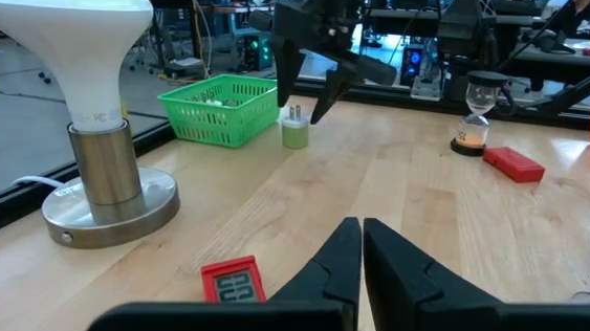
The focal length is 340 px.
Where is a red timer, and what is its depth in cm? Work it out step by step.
Location: (231, 277)
Edge pixels: (204, 290), (260, 277)
Size in the image = sqrt((260 - 204)^2 + (290 - 277)^2) = 57 px
Physical size ≈ 3.3 cm
Depth = focal length * physical size / size in the image = 340 * 3.3 / 57 = 19.7 cm
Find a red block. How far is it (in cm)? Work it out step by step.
Location: (509, 161)
Edge pixels: (485, 150), (539, 180)
Size in the image = sqrt((539 - 485)^2 + (180 - 150)^2) = 62 px
Physical size ≈ 6.7 cm
Depth = focal length * physical size / size in the image = 340 * 6.7 / 62 = 36.7 cm
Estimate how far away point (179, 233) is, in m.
0.27
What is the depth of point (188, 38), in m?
3.89
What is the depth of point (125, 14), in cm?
20.8
